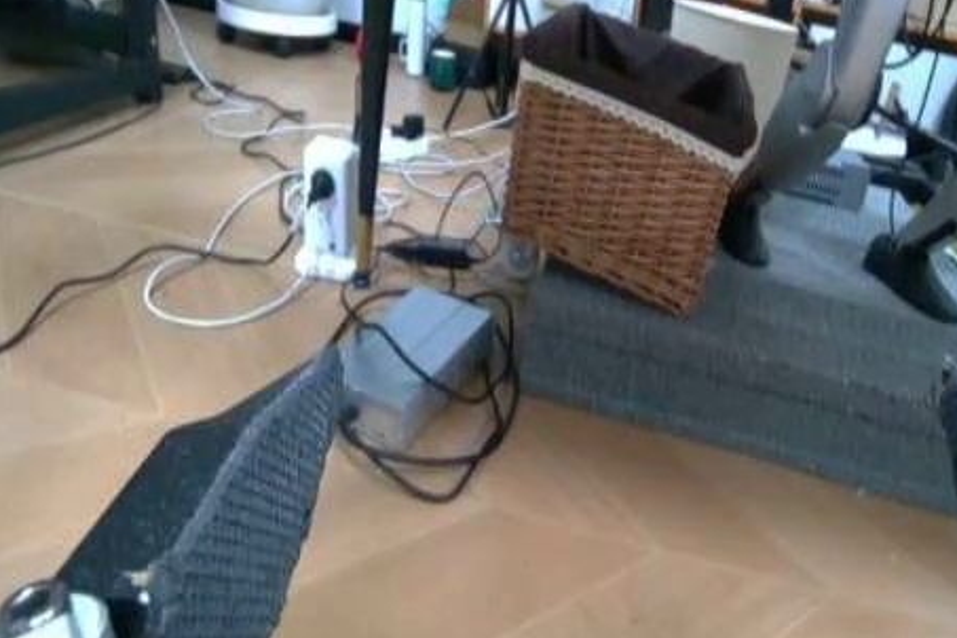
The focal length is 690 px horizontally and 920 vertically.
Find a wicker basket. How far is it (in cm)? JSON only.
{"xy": [615, 189], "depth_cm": 92.2}
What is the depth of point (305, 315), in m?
1.029
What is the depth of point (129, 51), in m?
1.605
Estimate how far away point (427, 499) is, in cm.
77.3
